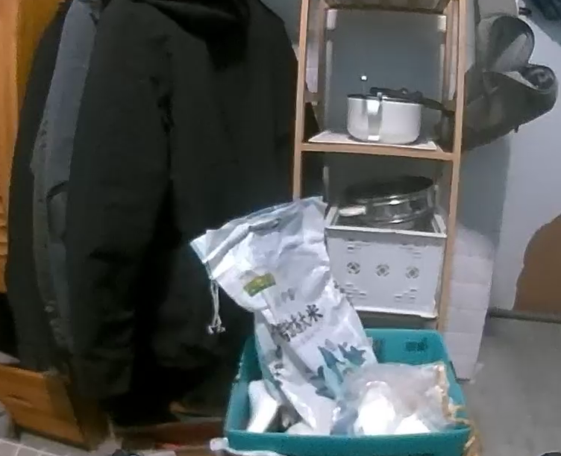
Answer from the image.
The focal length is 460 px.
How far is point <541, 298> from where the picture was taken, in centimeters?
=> 156.4 cm
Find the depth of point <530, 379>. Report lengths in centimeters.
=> 121.5 cm
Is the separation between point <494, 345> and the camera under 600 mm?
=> No
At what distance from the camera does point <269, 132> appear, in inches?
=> 34.6 in
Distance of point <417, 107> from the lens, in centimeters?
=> 83.9 cm
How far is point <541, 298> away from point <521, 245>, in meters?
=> 0.241 m
